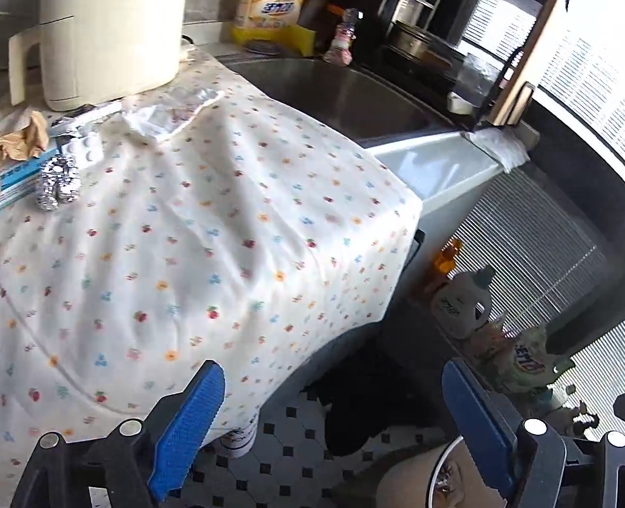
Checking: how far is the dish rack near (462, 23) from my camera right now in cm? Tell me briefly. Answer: It's 61.2 cm away.
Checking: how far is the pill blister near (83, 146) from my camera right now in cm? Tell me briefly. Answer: It's 23.4 cm away.
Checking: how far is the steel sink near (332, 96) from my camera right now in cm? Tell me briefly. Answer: It's 62.7 cm away.
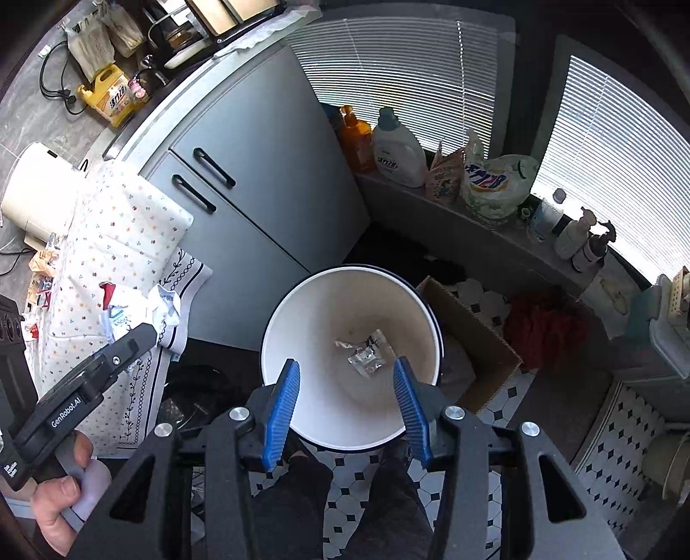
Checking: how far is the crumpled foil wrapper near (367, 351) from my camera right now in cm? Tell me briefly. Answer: It's 51.2 cm away.
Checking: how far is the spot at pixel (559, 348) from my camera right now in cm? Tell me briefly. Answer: It's 62.2 cm away.
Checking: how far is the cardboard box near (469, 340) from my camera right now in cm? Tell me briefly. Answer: It's 65.1 cm away.
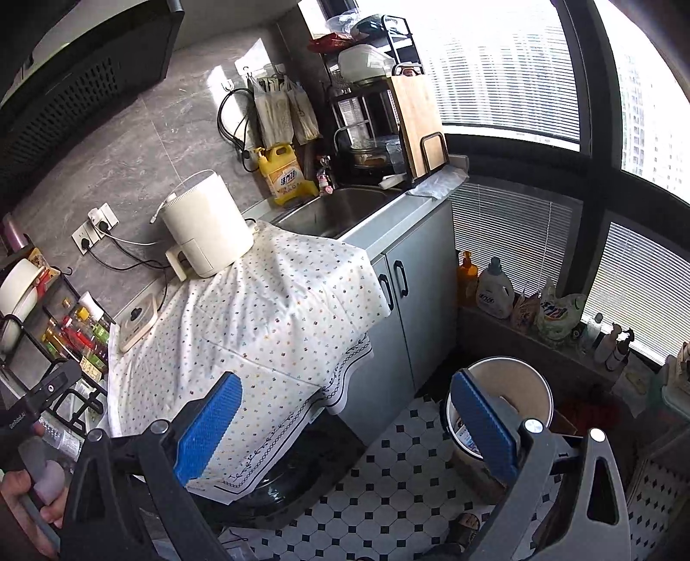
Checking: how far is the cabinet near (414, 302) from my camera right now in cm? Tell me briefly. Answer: It's 81.1 cm away.
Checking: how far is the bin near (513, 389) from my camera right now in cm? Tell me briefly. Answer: It's 53.4 cm away.
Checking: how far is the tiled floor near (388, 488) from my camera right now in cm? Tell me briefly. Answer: It's 92.2 cm away.
